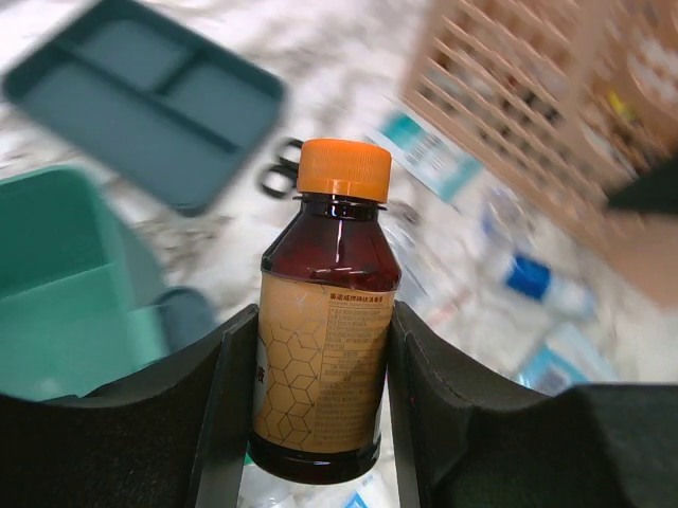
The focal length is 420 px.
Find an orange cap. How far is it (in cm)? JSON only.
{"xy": [335, 166], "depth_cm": 11.6}
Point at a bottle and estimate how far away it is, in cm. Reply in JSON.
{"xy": [331, 272], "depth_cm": 11.1}
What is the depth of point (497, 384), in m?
0.08
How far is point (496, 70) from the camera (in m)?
0.32
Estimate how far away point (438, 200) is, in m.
0.38
